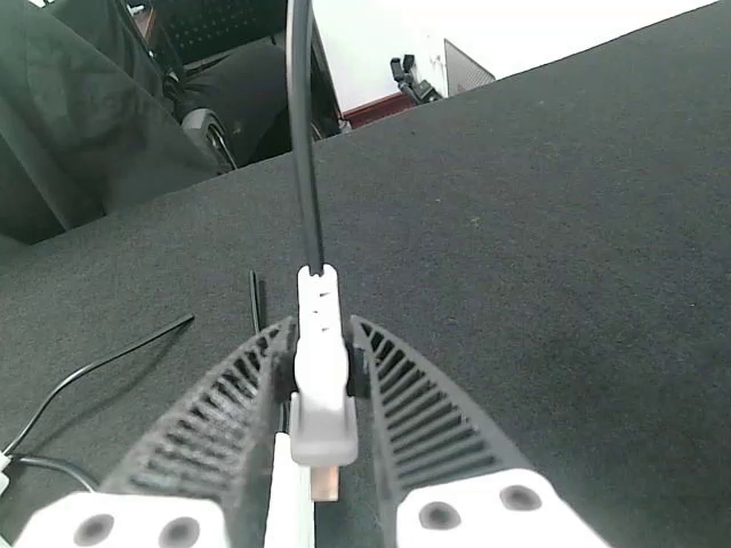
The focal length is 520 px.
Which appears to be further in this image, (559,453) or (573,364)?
(573,364)

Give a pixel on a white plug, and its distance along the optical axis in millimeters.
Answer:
(321,401), 117 millimeters

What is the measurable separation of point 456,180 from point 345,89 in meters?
1.255

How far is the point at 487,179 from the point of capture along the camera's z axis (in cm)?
34.8

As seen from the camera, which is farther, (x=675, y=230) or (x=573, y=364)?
(x=675, y=230)

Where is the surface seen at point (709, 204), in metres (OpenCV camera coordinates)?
(0.192, -0.034, 0.285)

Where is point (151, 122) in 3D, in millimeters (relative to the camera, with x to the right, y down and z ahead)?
(-188, -130, 472)

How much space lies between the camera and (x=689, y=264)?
26.3 cm

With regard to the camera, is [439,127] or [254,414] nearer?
[254,414]

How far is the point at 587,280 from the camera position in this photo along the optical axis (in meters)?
0.272

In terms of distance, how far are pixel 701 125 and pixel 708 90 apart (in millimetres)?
42

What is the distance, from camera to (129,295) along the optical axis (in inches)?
14.24

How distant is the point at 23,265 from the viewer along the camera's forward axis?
1.393 ft

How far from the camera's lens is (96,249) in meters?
0.412

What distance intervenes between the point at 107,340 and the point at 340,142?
0.230m

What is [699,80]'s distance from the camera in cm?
36.4

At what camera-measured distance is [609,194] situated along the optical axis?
1.016 ft

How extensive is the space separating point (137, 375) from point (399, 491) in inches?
10.49
